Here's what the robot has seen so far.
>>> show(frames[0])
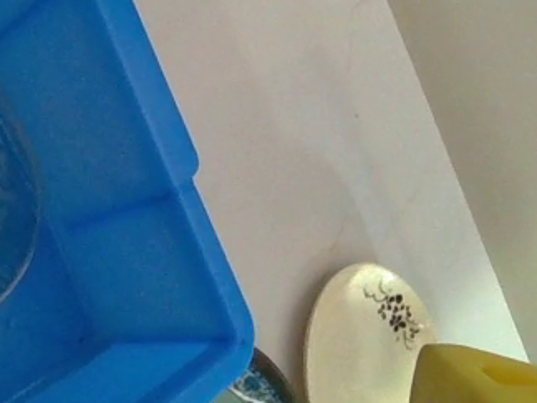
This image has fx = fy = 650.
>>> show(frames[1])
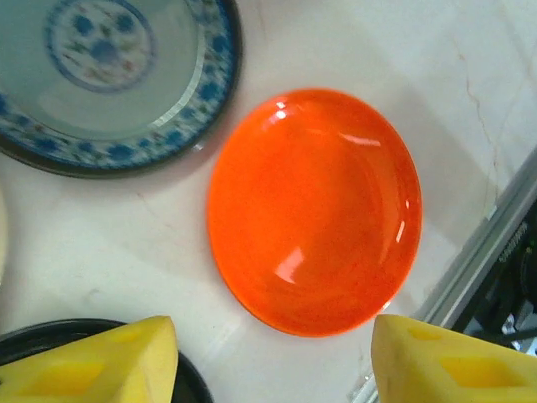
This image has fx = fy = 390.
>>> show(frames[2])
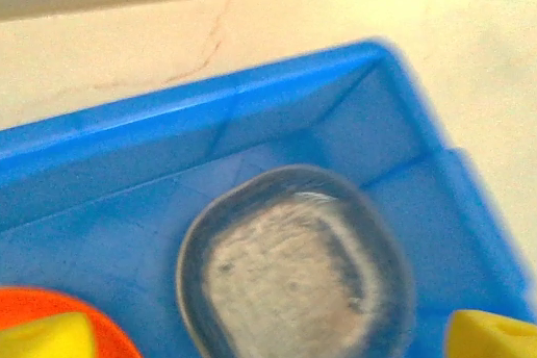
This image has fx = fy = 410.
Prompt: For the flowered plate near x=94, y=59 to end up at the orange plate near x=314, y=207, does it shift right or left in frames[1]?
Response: right

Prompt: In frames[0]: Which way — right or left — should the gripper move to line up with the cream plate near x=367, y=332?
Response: right

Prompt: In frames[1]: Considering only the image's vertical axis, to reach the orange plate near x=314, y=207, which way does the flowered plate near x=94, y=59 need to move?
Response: down

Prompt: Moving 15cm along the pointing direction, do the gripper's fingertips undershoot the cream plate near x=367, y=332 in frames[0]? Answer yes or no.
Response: yes

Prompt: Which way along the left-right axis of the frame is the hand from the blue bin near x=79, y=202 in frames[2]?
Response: right

